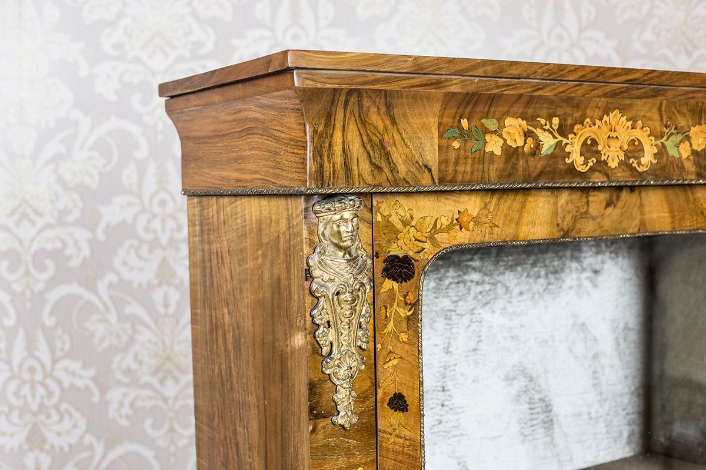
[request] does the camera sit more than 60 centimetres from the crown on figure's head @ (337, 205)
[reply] yes
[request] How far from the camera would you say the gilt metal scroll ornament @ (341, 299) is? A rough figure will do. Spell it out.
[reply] ninety-nine centimetres
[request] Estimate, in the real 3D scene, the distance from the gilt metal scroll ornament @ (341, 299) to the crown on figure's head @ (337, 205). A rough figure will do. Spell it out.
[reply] eight centimetres
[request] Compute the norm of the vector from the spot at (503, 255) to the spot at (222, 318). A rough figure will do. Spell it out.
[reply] twenty-seven centimetres
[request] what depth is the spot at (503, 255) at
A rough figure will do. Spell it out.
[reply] one hundred twelve centimetres
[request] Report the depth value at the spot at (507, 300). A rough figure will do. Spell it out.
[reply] one hundred fourteen centimetres
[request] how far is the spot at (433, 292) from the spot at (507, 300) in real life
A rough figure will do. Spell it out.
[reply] ten centimetres
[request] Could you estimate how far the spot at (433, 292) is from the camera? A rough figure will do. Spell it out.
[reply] one hundred eight centimetres
